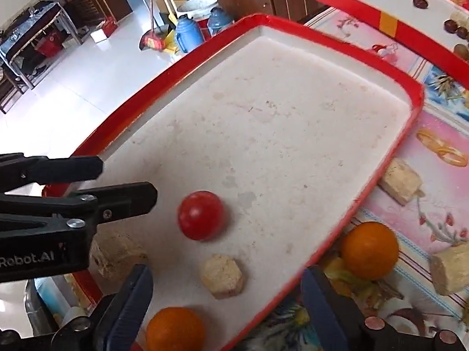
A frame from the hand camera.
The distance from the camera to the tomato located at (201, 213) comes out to 17.3 cm.
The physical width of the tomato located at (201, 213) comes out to 3.0 cm.
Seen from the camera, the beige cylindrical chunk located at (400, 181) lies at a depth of 15.6 cm.
